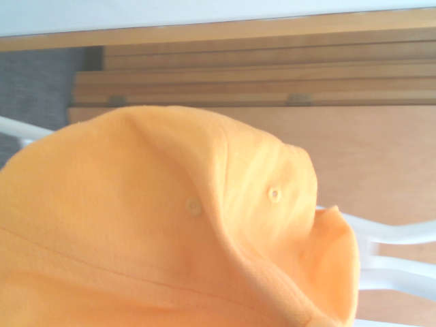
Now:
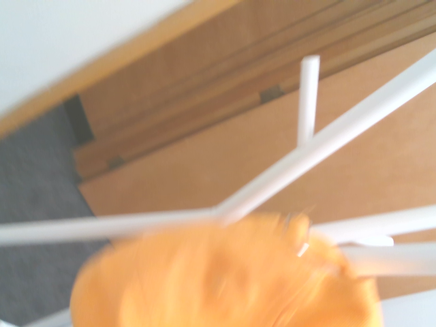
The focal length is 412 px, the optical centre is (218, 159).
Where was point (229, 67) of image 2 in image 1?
[268, 57]
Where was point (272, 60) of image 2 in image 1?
[312, 69]
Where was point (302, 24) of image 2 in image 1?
[353, 47]
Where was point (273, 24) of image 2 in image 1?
[327, 35]
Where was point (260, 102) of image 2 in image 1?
[286, 104]
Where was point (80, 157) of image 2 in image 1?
[81, 81]
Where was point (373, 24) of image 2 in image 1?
[418, 75]
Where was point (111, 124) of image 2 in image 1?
[126, 62]
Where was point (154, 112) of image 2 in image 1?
[176, 69]
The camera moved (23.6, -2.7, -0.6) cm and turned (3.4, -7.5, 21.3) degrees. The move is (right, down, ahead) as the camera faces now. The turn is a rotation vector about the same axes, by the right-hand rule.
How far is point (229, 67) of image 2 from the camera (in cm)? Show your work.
Match in image 1: (268, 57)
Lens distortion: small
Corrected for the turn = (268, 57) rotated by (-3.4, 7.5, -21.3) degrees = (285, 59)
Disparity in x = 285 - 229 = 56 px
Pixels from centre = 285 - 218 = 67 px
Depth = (focal length × move right - pixels from centre × move ahead) / disparity = (412 × 23.6 - 67 × (-0.6)) / 56 = (9723.2 - (-40.2)) / 56 = 9763.4 / 56 = 174.3 cm
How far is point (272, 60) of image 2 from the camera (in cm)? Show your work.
Match in image 1: (312, 69)
Lens distortion: small
Corrected for the turn = (312, 69) rotated by (-3.4, 7.5, -21.3) degrees = (332, 53)
Disparity in x = 332 - 272 = 60 px
Pixels from centre = 332 - 218 = 114 px
Depth = (focal length × move right - pixels from centre × move ahead) / disparity = (412 × 23.6 - 114 × (-0.6)) / 60 = (9723.2 - (-68.4)) / 60 = 9791.6 / 60 = 163.2 cm
